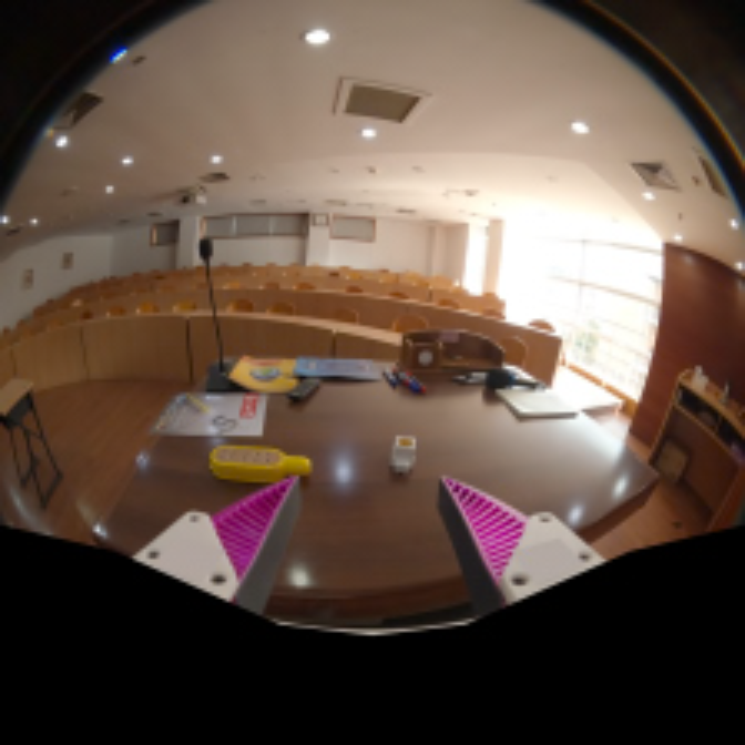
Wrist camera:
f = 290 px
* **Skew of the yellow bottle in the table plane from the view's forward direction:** 79 degrees
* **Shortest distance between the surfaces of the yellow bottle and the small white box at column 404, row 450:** 15.1 cm
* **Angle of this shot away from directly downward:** 70 degrees
